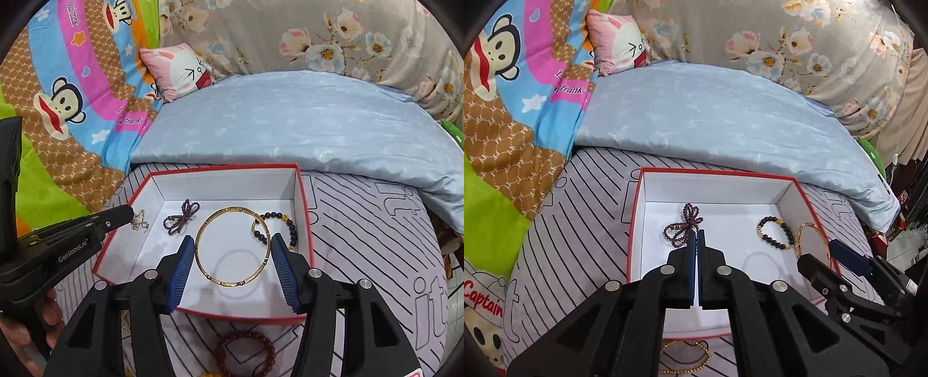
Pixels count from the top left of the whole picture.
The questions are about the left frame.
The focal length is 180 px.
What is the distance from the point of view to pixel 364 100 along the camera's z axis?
491 mm

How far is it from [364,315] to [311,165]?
0.894 feet

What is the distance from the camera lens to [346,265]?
17.1 centimetres

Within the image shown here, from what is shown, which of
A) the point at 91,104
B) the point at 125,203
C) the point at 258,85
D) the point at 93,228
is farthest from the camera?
the point at 258,85

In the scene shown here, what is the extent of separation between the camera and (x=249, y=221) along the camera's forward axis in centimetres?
24.6

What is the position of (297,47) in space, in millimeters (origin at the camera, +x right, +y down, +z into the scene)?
(338, -767, 653)

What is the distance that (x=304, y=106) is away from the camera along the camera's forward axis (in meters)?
0.449

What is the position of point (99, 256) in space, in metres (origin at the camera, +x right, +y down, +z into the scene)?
(-0.160, 0.073, 0.161)

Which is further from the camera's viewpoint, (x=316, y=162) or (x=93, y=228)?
(x=316, y=162)

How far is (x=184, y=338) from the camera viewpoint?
14.5 centimetres

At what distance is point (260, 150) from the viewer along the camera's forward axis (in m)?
0.312

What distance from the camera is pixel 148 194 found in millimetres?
266

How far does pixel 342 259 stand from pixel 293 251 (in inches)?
2.52

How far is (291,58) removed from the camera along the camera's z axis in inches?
28.32

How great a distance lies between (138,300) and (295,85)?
838 mm

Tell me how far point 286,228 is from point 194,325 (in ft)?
0.544

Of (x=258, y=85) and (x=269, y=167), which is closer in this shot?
(x=269, y=167)
